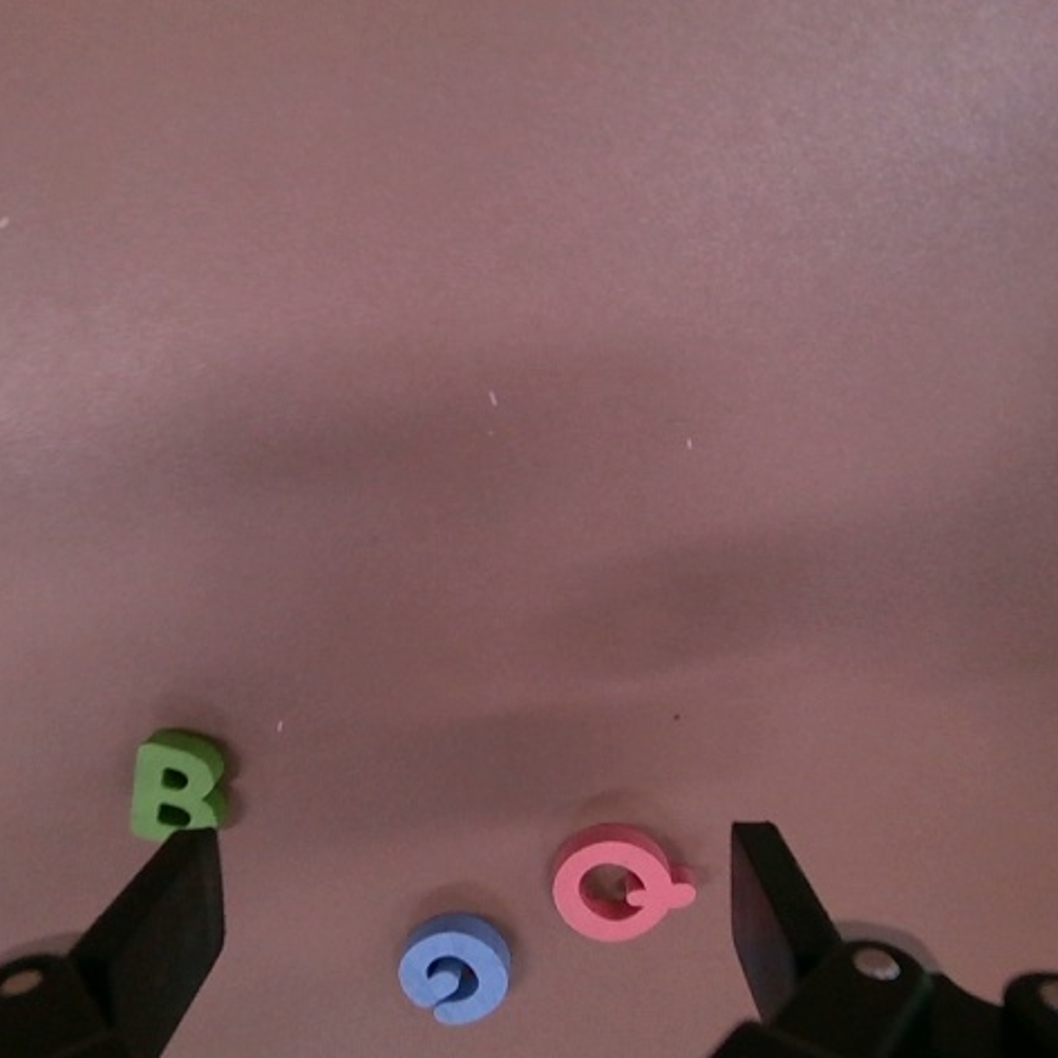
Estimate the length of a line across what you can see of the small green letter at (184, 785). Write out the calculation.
Actual size: about 2.3 cm
Edges: (135, 785), (215, 785)
Size in the image = 215 - 135 = 80 px
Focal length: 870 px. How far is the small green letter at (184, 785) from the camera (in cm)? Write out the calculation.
Depth = focal length * actual size / size in the image = 870 * 2.3 / 80 = 25.0 cm
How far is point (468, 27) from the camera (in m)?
0.19
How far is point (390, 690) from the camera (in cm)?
23.5
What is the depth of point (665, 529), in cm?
21.8
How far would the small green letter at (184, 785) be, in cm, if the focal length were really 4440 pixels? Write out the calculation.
Depth = focal length * actual size / size in the image = 4440 * 2.3 / 80 = 127.7 cm
